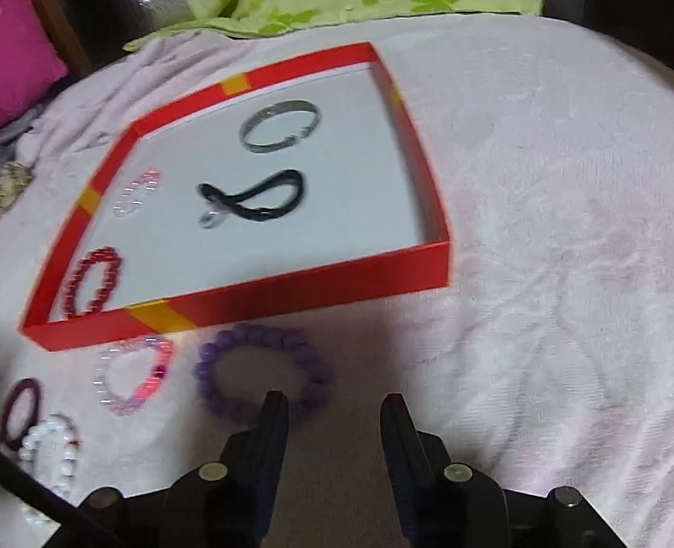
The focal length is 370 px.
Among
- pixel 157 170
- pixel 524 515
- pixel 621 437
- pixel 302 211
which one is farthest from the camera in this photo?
pixel 157 170

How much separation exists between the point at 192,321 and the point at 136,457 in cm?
7.4

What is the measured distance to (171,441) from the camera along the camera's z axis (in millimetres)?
144

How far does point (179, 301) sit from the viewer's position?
15.8 centimetres

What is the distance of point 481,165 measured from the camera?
0.695 feet

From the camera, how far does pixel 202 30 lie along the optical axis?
0.54 m

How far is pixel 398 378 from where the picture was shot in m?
0.14

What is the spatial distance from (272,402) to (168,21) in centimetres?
111.7

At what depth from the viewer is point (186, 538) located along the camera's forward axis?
1.92 inches

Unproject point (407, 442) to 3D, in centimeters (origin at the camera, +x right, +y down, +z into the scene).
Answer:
(1.7, 4.1, 8.2)

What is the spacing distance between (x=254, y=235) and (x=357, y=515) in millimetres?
153

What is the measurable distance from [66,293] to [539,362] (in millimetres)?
298

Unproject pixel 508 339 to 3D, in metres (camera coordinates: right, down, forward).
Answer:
(0.072, 0.026, 0.142)

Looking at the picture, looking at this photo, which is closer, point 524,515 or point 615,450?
point 524,515

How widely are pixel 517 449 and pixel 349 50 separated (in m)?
0.34

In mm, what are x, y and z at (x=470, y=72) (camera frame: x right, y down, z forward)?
(126, -194, 300)

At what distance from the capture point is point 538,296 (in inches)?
5.95

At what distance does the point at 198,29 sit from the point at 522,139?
0.58 metres

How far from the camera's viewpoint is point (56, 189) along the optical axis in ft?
1.30

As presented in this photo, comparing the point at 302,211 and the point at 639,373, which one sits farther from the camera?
the point at 302,211

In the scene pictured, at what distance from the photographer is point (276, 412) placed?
97mm

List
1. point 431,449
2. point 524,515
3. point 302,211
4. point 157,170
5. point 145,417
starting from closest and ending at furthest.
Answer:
point 524,515 → point 431,449 → point 145,417 → point 302,211 → point 157,170

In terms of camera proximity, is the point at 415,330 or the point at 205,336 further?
the point at 205,336
